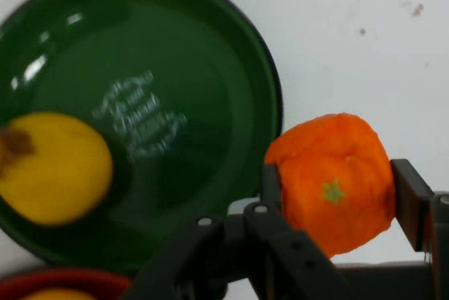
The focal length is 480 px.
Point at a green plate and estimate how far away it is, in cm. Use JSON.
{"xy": [201, 58], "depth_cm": 38.7}
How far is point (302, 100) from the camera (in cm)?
38.8
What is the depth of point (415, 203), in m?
0.162
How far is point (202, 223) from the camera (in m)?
0.141
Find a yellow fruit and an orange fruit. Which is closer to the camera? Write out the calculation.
Yellow fruit: at (53, 167), depth ≈ 30.6 cm
Orange fruit: at (336, 179), depth ≈ 18.0 cm
Comparison: 18.0 < 30.6
Closer to the camera: orange fruit
